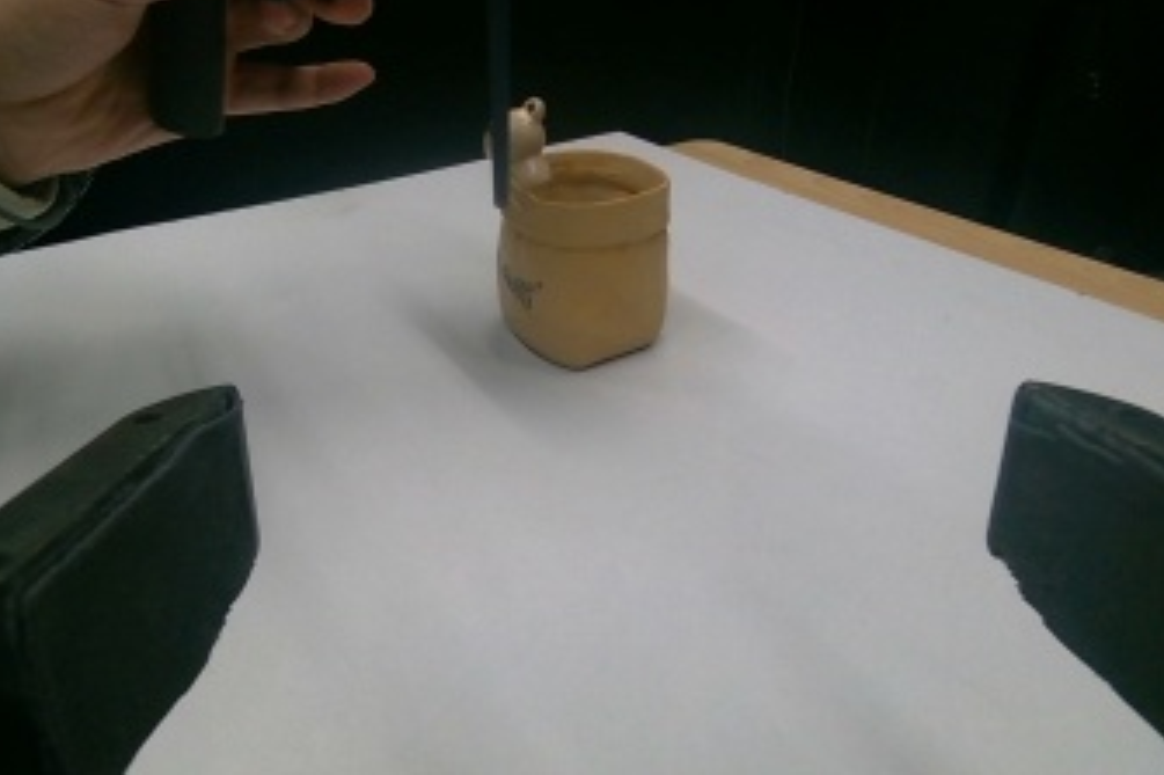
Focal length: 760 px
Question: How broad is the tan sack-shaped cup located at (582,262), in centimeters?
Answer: 7.3 centimeters

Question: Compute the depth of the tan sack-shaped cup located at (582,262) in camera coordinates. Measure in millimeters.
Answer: 309 millimeters

